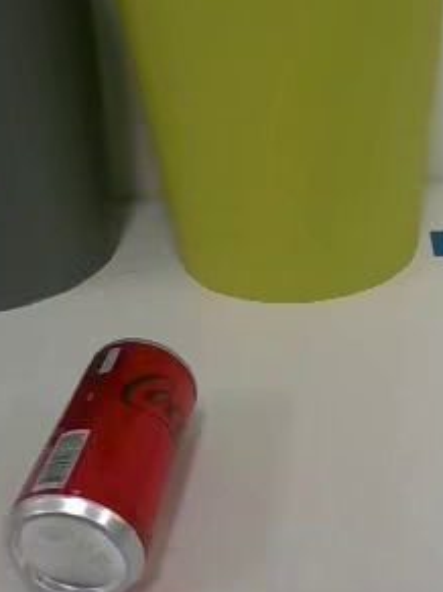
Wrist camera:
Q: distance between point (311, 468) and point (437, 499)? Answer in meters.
Roughly 0.055 meters.
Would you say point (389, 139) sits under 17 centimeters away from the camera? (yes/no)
No.
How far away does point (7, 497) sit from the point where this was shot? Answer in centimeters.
Roughly 35.2 centimeters.
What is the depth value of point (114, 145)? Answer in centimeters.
Roughly 62.1 centimeters.
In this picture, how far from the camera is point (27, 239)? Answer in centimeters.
Roughly 48.6 centimeters.
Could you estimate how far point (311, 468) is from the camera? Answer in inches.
Roughly 13.7 inches.
